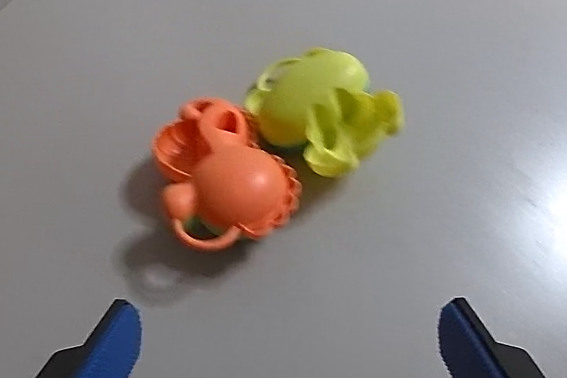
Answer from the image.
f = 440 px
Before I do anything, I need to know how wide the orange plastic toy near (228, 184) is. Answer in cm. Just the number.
4

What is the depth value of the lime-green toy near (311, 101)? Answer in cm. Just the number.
18

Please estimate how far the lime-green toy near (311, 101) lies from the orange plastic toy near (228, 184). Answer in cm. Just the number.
5

